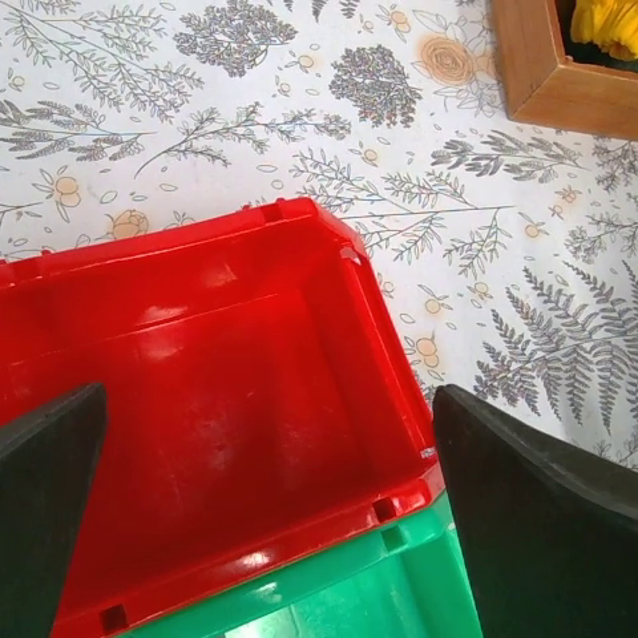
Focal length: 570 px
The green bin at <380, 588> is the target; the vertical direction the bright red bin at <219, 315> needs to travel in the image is down.
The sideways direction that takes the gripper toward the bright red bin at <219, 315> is left.
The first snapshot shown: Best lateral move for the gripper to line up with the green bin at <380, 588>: right.
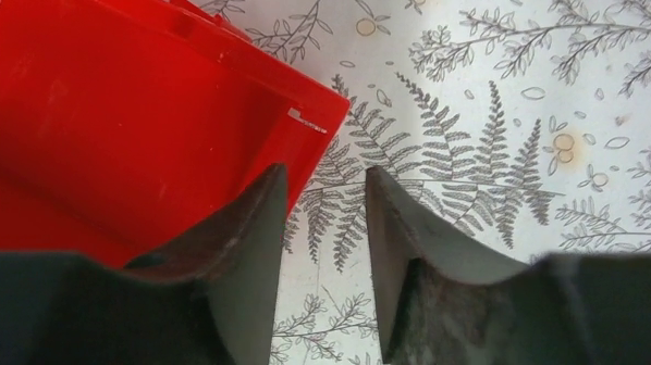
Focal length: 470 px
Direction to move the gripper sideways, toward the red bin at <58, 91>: left.
